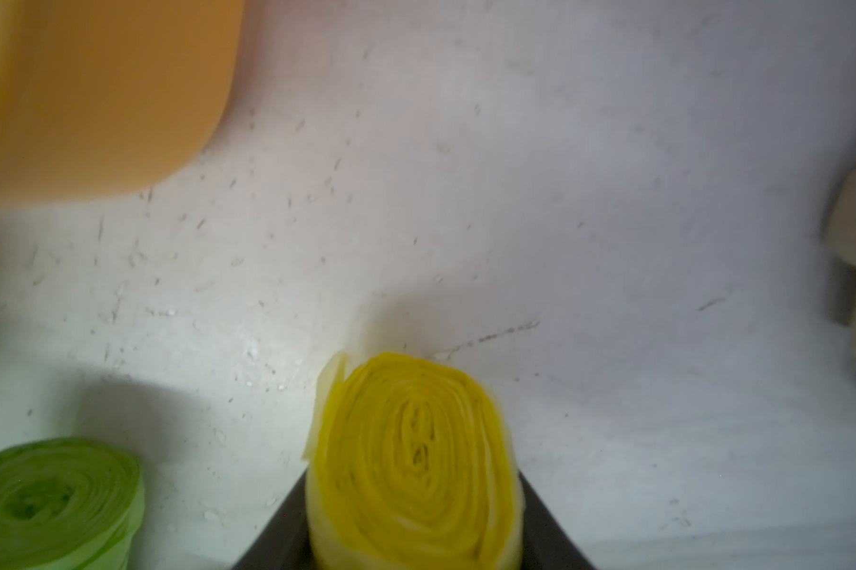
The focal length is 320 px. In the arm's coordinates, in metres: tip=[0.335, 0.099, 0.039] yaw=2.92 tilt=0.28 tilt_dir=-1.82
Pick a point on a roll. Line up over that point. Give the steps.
Roll: pixel (50, 501)
Spot straight below the gripper: (409, 409)
Gap right in the picture ≈ -0.116 m
Gap up in the picture ≈ -0.020 m
Picture right, in the arm's axes = (cos(yaw), sin(yaw)) = (cos(2.92), sin(2.92)) = (-0.976, 0.220)
Picture up, in the arm's axes = (-sin(yaw), cos(yaw)) = (-0.220, -0.976)
Move = gap right × picture right + gap up × picture up = -0.116 × (-0.976, 0.220) + (-0.020) × (-0.220, -0.976) = (0.118, -0.006) m
Goal = tip + move = (0.335, 0.099) + (0.118, -0.006) = (0.453, 0.093) m
Distance to move = √(0.118² + (-0.006)²) = 0.118 m
Lined up to begin with (within 0.02 m)? 0.118 ≥ 0.02, so no
